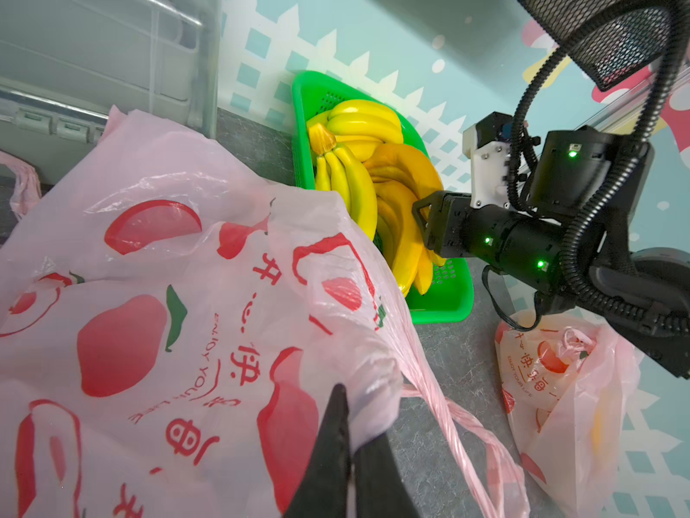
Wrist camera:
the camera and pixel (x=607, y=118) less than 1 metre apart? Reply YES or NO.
YES

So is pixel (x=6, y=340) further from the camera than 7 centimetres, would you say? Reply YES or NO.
YES

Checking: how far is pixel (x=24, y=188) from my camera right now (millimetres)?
237 millimetres

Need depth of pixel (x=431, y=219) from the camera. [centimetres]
32.9 centimetres

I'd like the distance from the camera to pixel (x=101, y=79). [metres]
0.196 metres

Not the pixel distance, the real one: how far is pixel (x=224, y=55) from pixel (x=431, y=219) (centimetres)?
37.2 centimetres

